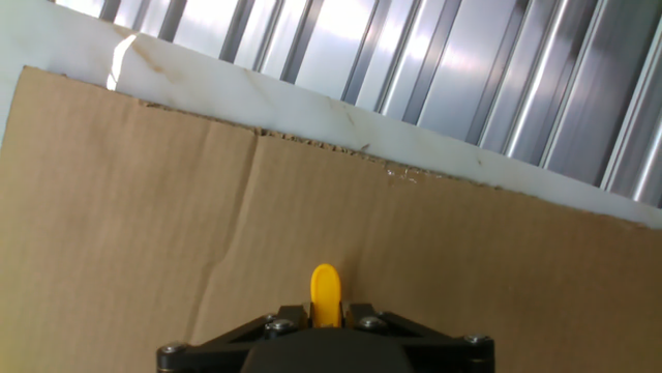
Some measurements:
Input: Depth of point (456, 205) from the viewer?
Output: Roughly 277 mm from the viewpoint.
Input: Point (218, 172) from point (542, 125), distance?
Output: They're about 197 mm apart.
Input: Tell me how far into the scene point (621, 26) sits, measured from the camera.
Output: Depth: 282 mm.
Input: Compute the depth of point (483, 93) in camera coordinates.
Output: Roughly 285 mm from the viewpoint.
